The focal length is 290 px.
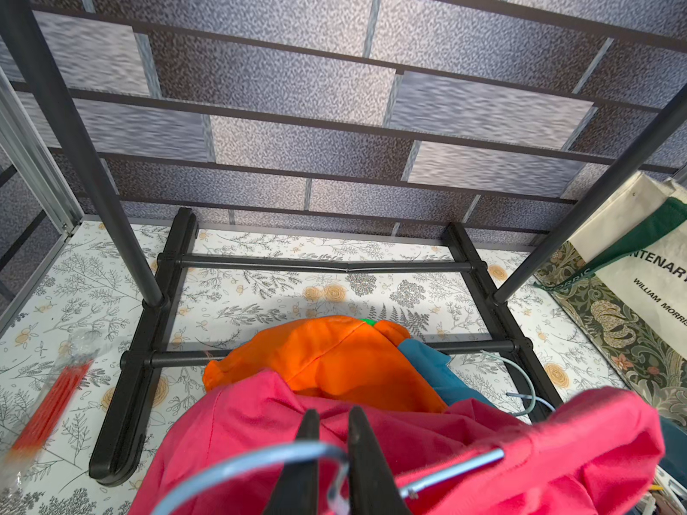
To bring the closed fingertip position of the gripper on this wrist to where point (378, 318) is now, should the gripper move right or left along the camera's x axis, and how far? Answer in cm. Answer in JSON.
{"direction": "right", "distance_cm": 6.4}

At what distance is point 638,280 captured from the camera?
0.484 metres

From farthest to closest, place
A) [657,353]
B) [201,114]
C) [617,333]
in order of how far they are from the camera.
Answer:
[617,333], [657,353], [201,114]

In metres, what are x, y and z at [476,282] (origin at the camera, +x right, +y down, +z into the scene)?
(0.252, 0.045, 0.567)

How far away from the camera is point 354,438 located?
0.079 metres

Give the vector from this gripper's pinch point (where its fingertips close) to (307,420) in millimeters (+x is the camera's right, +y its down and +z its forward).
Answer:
(-7, -3, -7)

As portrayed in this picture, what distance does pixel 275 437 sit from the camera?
0.201 m

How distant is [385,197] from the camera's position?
23.49 inches

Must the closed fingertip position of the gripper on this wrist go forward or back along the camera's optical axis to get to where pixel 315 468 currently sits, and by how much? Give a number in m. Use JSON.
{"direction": "back", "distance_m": 0.024}

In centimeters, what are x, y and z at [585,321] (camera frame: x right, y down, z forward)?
(45.4, 11.2, 56.9)

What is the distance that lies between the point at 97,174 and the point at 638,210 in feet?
2.419

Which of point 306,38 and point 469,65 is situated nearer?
point 306,38

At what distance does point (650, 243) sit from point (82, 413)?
0.821 m

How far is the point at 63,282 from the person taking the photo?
1.399 ft

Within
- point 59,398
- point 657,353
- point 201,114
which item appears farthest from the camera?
point 657,353

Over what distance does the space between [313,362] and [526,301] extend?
48.3cm

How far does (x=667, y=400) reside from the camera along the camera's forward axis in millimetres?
476

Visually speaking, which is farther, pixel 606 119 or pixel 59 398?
pixel 606 119

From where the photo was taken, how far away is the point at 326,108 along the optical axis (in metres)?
0.462

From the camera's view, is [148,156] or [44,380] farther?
[148,156]

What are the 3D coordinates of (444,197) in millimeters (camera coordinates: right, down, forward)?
(209, -117, 615)

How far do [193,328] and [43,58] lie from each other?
32.6cm

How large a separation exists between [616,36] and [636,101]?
0.136 metres

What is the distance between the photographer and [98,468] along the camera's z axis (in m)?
0.279

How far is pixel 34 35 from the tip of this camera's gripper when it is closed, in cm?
28.6

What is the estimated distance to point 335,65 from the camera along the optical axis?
1.380 ft

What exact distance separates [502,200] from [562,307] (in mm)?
232
